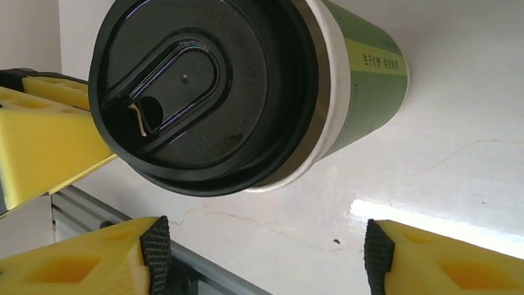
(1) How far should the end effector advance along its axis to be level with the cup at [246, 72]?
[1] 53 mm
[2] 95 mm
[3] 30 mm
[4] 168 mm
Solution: 3
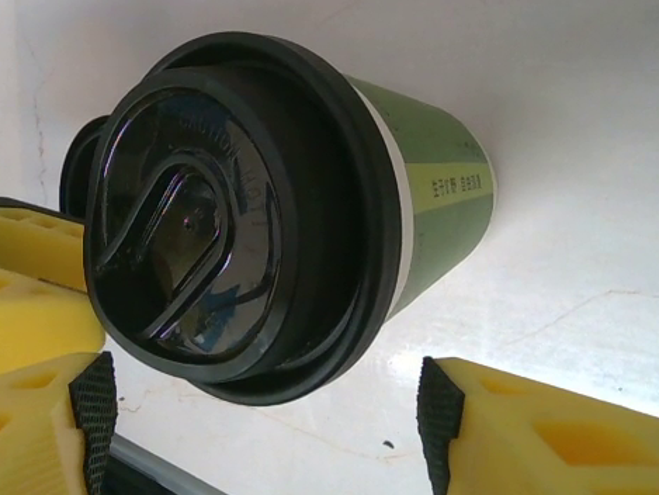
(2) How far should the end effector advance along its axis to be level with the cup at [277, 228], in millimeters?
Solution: 23 mm.
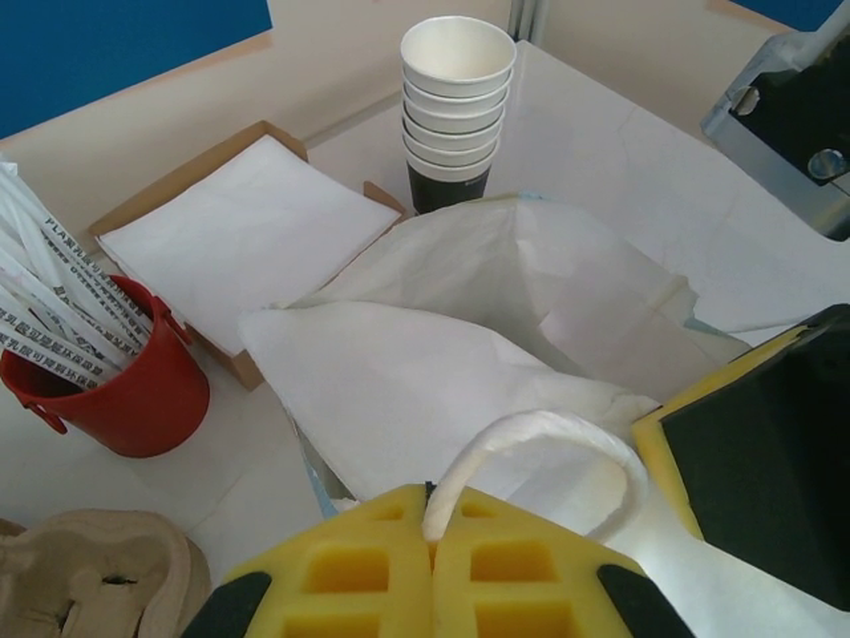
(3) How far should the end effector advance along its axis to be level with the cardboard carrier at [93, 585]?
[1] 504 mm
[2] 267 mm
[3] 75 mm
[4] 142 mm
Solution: 4
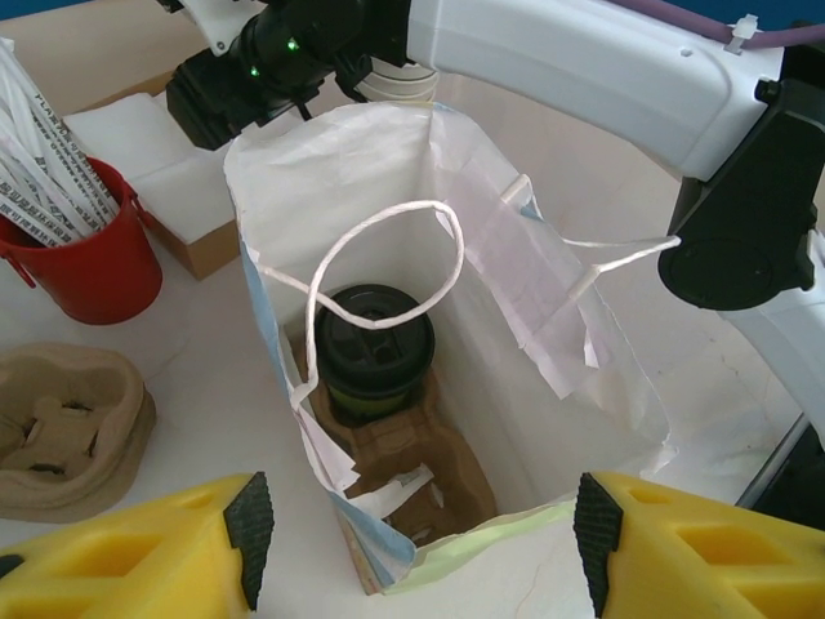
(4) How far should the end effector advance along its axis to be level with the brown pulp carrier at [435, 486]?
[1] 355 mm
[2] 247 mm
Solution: 2
